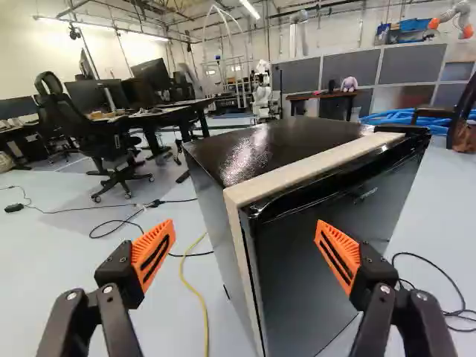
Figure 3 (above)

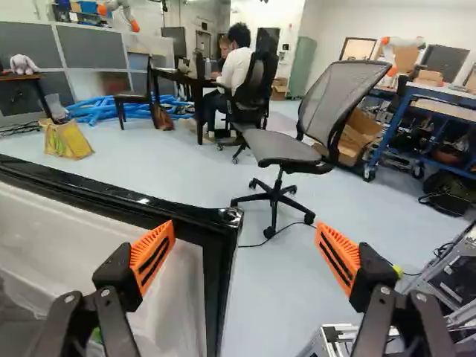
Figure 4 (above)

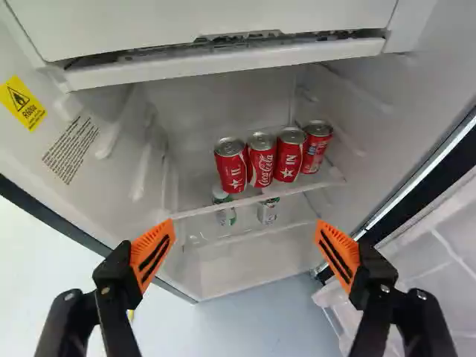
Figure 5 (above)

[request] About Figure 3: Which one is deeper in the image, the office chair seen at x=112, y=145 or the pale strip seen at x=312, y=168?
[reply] the office chair
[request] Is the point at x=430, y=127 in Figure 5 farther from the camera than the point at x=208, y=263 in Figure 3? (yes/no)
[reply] no
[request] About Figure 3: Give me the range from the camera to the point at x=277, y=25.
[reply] 549.8 centimetres
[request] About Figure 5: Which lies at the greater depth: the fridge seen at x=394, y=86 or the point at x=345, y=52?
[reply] the fridge seen at x=394, y=86
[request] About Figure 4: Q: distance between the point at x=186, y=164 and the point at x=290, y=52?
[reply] 552.8 centimetres
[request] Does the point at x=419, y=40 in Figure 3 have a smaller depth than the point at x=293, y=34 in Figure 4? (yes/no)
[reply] yes
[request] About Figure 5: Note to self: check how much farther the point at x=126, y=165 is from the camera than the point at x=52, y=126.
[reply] 11.1 centimetres
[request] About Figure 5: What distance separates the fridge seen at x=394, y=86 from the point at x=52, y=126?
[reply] 39.4 centimetres
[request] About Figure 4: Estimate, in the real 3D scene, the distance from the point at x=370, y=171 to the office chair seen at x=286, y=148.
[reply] 150.5 centimetres
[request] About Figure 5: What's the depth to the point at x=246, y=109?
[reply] 49.1 centimetres
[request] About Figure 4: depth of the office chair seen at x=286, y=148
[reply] 108.4 centimetres
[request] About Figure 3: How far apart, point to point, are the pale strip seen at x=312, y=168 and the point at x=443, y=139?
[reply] 327.6 centimetres
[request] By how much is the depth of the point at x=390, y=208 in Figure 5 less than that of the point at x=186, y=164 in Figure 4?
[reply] 159.6 centimetres
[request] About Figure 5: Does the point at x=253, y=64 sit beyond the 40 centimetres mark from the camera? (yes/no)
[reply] no
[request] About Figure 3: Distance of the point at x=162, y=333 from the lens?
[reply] 80.0 centimetres
